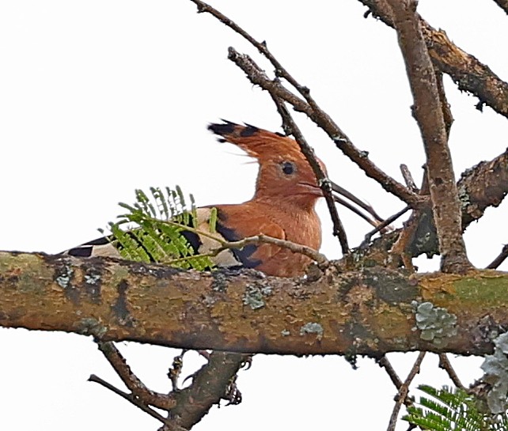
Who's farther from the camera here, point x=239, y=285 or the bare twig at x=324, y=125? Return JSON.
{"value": "bare twig at x=324, y=125"}
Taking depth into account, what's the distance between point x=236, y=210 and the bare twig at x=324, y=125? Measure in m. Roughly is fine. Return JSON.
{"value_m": 0.46}
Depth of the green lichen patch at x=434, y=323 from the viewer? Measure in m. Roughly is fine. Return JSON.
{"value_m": 0.83}
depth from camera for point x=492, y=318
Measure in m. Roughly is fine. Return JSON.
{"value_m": 0.83}
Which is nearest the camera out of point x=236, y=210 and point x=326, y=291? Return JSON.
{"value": "point x=326, y=291"}
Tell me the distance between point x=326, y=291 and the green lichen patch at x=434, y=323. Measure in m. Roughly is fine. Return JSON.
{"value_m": 0.06}
